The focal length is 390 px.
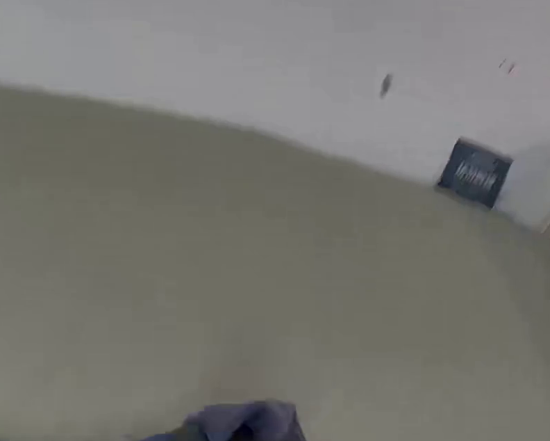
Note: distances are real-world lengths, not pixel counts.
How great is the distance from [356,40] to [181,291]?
2.274ft

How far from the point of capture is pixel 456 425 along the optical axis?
37.8cm

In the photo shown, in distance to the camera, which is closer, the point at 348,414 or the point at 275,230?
the point at 348,414

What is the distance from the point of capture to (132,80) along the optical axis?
919 millimetres

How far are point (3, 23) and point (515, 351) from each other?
1369mm

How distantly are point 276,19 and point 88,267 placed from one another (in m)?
0.684

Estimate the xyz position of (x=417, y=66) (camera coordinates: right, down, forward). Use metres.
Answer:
(0.337, -0.358, 0.851)

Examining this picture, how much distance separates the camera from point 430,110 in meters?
0.898

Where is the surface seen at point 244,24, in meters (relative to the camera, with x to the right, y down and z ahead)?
(-0.058, -0.449, 0.839)

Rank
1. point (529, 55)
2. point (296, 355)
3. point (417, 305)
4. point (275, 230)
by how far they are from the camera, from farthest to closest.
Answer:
point (529, 55)
point (275, 230)
point (417, 305)
point (296, 355)

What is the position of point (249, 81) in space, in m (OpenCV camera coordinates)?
(-0.054, -0.331, 0.905)

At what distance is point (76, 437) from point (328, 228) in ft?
1.633

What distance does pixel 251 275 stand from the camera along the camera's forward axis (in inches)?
20.05

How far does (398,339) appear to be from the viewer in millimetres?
474

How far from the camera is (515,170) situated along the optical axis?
3.088 feet

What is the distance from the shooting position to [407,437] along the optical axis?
0.356 metres

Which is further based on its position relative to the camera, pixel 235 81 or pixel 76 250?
pixel 235 81

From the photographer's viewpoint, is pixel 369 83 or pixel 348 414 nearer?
pixel 348 414

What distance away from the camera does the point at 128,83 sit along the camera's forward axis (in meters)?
0.923

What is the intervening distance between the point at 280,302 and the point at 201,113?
629mm

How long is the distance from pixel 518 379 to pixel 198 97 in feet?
2.878

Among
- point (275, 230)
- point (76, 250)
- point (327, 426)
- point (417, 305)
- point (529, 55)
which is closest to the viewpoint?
point (327, 426)

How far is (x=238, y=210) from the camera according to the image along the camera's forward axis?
2.095ft
